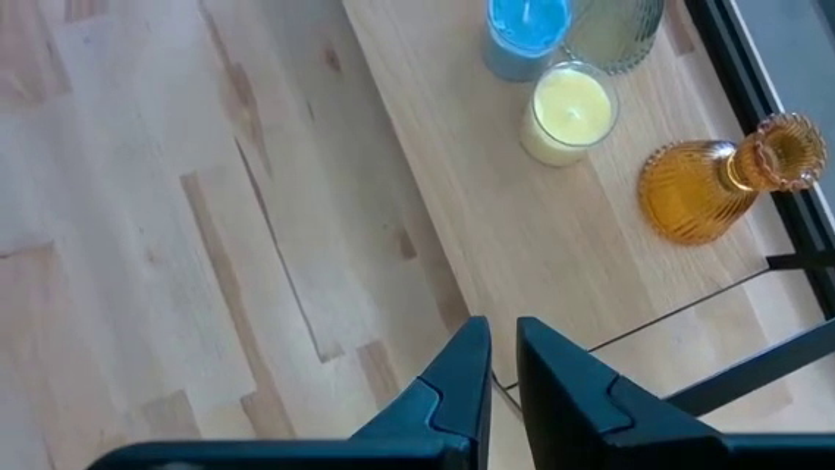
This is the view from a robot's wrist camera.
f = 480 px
Question: Check whether the width of the yellow candle is under 4 centimetres.
Answer: no

Question: Say the depth of the yellow candle. (Unit: centimeters)
Answer: 27.1 centimetres

